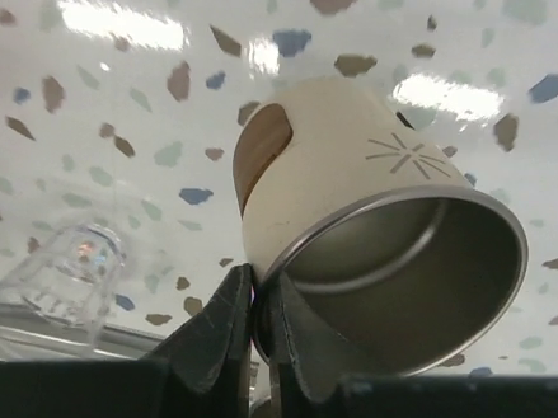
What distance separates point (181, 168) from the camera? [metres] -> 0.280 m
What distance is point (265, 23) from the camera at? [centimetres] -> 23.4 cm
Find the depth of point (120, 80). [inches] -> 10.1 in
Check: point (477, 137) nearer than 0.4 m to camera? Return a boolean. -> true
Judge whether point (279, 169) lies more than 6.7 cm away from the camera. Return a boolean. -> true
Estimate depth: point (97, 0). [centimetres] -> 23.7 cm
